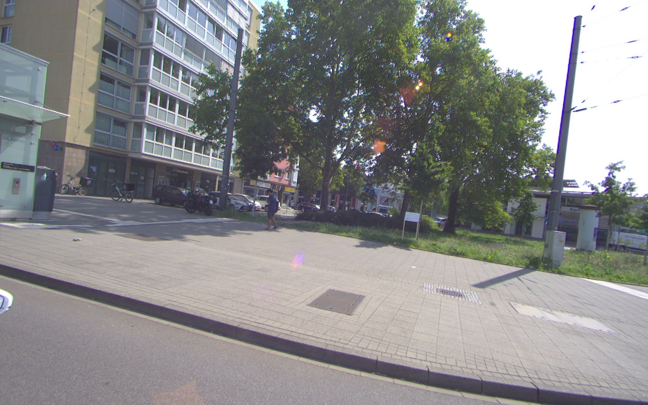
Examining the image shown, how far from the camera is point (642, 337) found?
559 centimetres

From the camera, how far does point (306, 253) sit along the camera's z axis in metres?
9.62

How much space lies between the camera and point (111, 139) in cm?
2452

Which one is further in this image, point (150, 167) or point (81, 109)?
point (150, 167)

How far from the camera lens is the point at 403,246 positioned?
537 inches

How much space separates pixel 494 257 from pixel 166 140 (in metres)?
25.7

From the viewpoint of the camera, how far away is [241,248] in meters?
9.29

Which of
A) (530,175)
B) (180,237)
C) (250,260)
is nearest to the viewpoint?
(250,260)

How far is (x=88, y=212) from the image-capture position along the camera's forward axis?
43.5 ft

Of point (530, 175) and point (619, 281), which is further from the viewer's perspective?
point (530, 175)

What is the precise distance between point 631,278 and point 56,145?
30560 millimetres

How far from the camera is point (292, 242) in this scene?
11413 millimetres

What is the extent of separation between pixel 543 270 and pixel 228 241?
36.4 feet

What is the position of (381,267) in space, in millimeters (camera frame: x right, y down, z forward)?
(1504, 1443, 8989)

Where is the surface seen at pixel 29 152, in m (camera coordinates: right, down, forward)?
(-8.03, -1.54, 9.05)

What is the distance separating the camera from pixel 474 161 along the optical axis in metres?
28.9

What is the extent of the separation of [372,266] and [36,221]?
9618 mm

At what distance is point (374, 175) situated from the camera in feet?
111

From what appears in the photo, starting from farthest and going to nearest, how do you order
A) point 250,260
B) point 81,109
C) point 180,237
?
point 81,109
point 180,237
point 250,260

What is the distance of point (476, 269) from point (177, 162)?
25848 mm

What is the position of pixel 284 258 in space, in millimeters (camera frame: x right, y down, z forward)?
(-1066, 1177, 8704)

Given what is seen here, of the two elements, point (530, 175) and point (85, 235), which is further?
point (530, 175)

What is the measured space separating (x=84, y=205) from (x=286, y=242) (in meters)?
11.3
